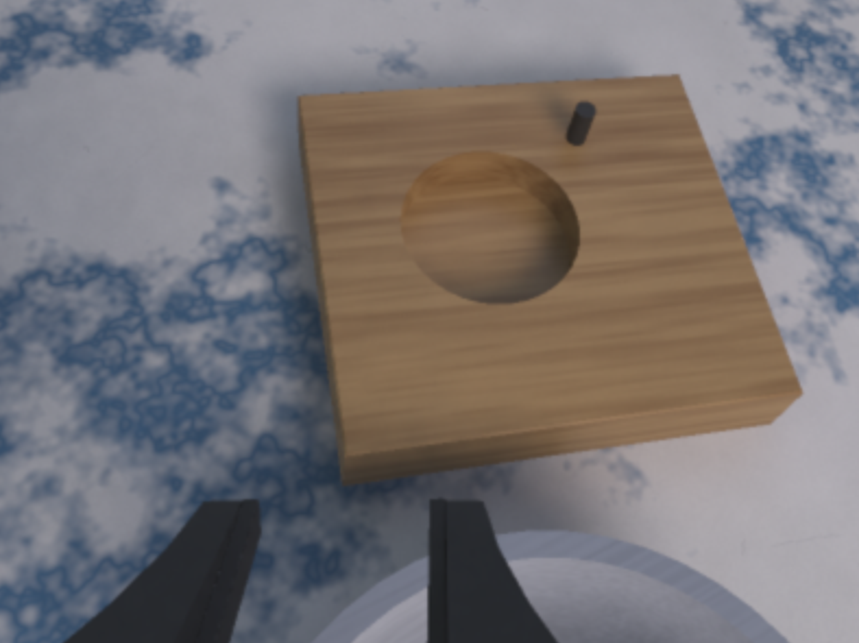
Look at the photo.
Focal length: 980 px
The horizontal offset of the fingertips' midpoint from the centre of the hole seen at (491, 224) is 10 cm.
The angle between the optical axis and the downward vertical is 28 deg.
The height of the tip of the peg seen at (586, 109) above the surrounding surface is 1 cm.
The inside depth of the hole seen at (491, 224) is 1 cm.
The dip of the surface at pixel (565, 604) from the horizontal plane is 65 deg.
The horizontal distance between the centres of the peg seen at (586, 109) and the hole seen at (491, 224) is 4 cm.
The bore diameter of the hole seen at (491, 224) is 4 cm.
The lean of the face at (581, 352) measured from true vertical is 90 deg.
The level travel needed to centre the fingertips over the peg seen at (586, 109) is 13 cm.
